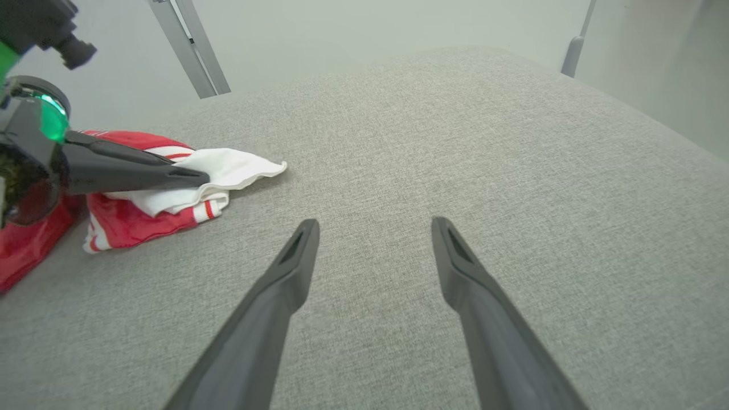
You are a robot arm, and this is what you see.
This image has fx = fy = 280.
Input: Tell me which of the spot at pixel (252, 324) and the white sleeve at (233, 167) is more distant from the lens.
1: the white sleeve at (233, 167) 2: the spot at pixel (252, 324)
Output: 1: the white sleeve at (233, 167)
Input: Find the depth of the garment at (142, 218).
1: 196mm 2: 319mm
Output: 1: 196mm
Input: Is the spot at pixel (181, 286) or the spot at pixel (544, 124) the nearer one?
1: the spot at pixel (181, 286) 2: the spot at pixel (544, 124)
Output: 1: the spot at pixel (181, 286)
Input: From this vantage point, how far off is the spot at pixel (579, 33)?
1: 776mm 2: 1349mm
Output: 1: 776mm
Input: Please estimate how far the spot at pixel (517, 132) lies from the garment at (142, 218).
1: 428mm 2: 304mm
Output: 2: 304mm
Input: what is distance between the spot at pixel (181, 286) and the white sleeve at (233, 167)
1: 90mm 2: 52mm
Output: 1: 90mm
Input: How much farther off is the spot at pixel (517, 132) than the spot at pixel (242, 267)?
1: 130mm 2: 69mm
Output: 2: 69mm
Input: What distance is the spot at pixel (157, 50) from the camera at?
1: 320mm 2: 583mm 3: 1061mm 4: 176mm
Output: 2: 583mm
